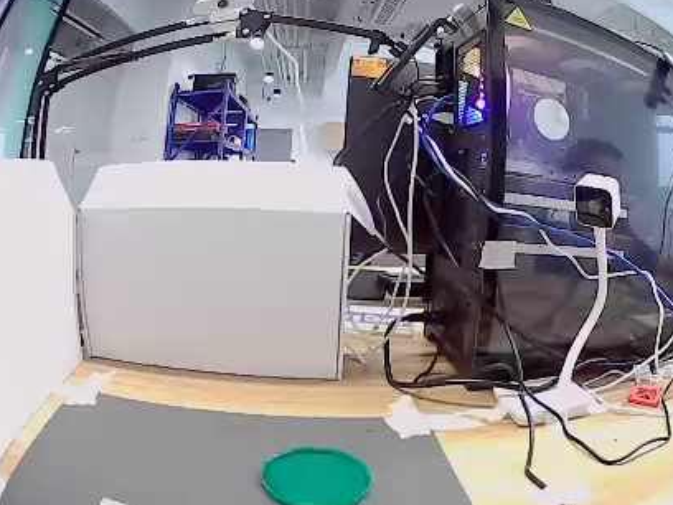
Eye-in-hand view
<question>Distance of the point at (235, 398) from the lens? A rough figure will do. Answer in a sentence.</question>
<answer>I'd estimate 47 cm.</answer>
<question>Estimate the distance from the camera to the point at (136, 137). A rough figure will do. Tell me briefly.</question>
<answer>Close to 463 cm.</answer>
<question>From the camera's viewpoint, is the point at (380, 15) closer in than the point at (264, 431)?</question>
<answer>No</answer>
<question>What is the Euclidean distance between the point at (337, 208) and the point at (136, 137)? A rough figure will do. Answer in a sentence.</question>
<answer>The distance is about 491 cm.</answer>
